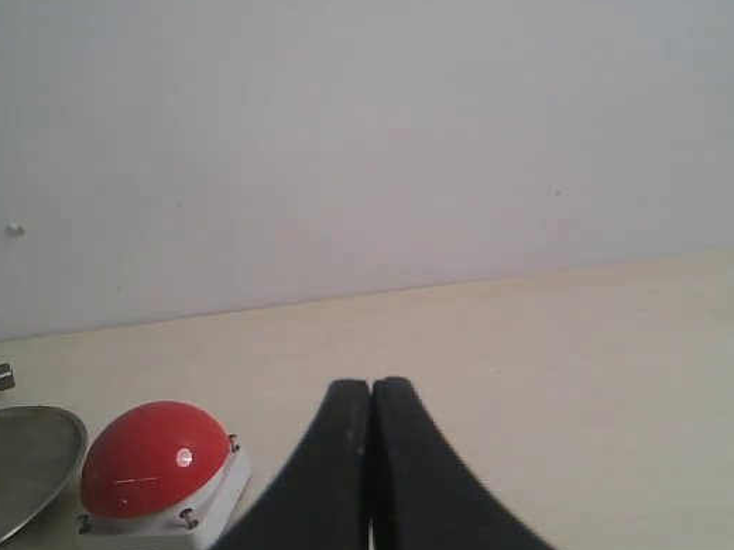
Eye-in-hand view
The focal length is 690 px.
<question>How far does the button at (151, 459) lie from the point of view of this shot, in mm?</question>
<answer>414 mm</answer>
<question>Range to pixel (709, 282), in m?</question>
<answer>0.619 m</answer>
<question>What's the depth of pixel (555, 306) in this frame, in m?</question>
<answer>0.628 m</answer>
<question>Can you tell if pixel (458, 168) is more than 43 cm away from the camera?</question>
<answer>yes</answer>
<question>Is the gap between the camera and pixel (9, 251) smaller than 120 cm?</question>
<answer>yes</answer>
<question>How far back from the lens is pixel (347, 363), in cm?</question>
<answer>60.1 cm</answer>
